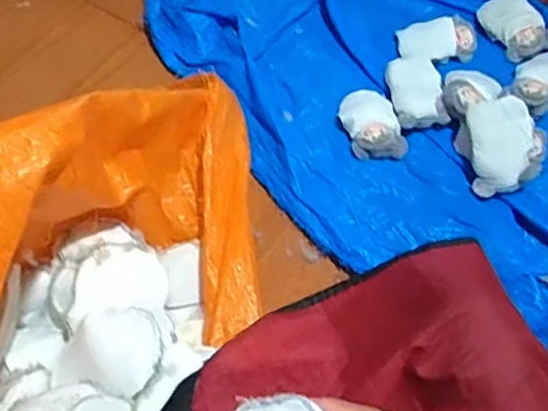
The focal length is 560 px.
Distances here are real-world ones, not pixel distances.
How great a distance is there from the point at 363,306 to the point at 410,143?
0.63 m

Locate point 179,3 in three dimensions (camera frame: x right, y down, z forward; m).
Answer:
(-0.238, -0.512, 1.420)

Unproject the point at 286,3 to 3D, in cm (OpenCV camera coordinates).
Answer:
(3.4, -51.3, 141.1)

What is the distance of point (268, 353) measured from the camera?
2.107 feet

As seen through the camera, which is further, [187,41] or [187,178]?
[187,41]

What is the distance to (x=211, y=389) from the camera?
58.3cm

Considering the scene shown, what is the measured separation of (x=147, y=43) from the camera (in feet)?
4.60

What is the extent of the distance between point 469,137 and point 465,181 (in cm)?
9.2

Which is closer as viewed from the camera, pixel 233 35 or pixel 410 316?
pixel 410 316

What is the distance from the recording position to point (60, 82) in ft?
4.56

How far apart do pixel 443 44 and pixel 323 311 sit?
0.87 metres

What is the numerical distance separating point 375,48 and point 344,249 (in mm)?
547

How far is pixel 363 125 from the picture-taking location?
3.953 ft

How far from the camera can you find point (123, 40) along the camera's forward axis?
4.684 feet

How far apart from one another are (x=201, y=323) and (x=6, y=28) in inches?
39.70

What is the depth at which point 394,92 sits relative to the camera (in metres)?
1.25

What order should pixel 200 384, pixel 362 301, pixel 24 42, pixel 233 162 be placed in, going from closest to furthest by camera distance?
pixel 200 384
pixel 362 301
pixel 233 162
pixel 24 42

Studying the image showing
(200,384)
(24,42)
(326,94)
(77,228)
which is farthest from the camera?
(24,42)

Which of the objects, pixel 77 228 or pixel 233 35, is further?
pixel 233 35

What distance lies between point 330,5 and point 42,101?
74.6cm

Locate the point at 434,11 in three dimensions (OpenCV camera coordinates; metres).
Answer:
(0.408, -0.492, 1.395)

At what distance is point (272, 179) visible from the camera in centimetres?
116.6

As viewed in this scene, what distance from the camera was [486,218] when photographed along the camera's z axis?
1.10 meters
